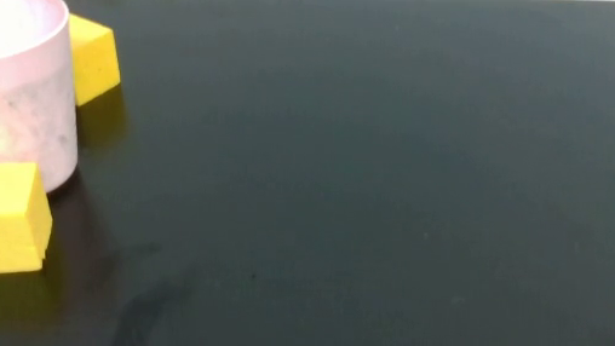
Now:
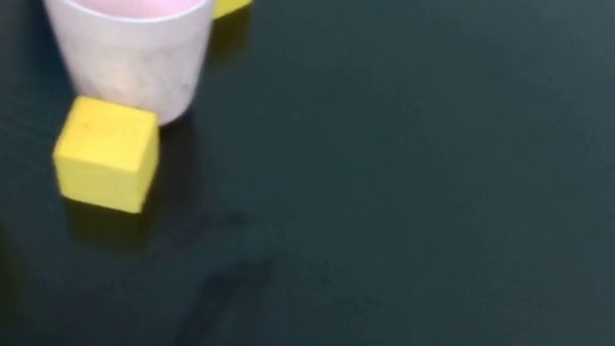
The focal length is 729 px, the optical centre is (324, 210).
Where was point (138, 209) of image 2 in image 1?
[39, 265]
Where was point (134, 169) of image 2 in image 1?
[23, 212]
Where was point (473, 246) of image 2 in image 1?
[395, 215]
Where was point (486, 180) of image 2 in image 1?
[389, 163]
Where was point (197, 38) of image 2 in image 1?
[60, 78]
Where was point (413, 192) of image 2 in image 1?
[322, 187]
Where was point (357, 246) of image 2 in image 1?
[279, 241]
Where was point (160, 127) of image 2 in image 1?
[47, 191]
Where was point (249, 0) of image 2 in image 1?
[118, 81]
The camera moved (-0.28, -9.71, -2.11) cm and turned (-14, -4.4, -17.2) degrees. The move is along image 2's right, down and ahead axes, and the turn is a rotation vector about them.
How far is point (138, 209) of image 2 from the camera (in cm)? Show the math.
In image 1: (39, 265)
Lens distortion: small
With the camera's turn undone = (39, 265) rotated by (14, 4.4, 17.2) degrees = (118, 10)
Shift in y = 10 - 209 = -199 px
Pixels from centre = 10 - 210 = -200 px
Depth = (focal length * move down - pixels from centre * move ahead) / shift = (729 * (-9.71) - (-200) * (-2.11)) / (-199) = (-7078.59 - 422) / (-199) = -7500.59 / (-199) = 37.7 cm
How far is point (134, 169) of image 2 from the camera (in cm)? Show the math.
In image 1: (23, 212)
Lens distortion: small
With the camera's turn undone = (23, 212) rotated by (14, 4.4, 17.2) degrees = (114, -48)
Shift in y = -48 - 169 = -217 px
Pixels from centre = -48 - 210 = -258 px
Depth = (focal length * move down - pixels from centre * move ahead) / shift = (729 * (-9.71) - (-258) * (-2.11)) / (-217) = (-7078.59 - 544.38) / (-217) = -7622.97 / (-217) = 35.1 cm
